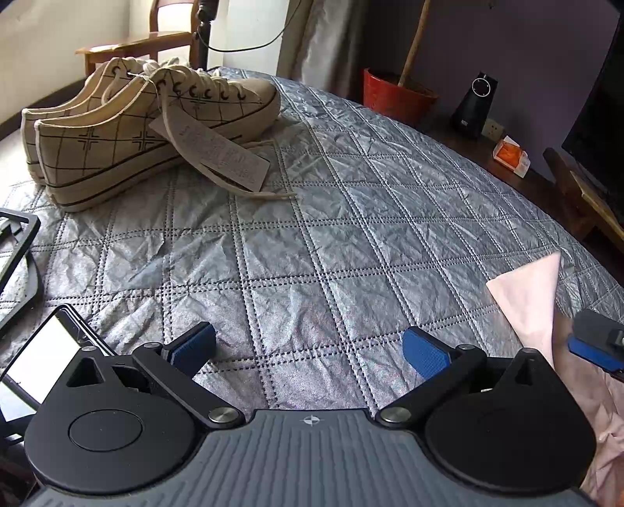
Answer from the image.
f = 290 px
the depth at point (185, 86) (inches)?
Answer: 8.0 in
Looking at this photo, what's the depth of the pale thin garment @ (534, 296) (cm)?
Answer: 19.4 cm
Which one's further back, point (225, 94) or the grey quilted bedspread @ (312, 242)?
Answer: point (225, 94)
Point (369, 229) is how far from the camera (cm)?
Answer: 23.3 cm
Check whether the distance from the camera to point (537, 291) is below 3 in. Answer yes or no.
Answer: no
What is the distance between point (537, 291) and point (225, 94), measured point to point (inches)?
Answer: 13.4 in
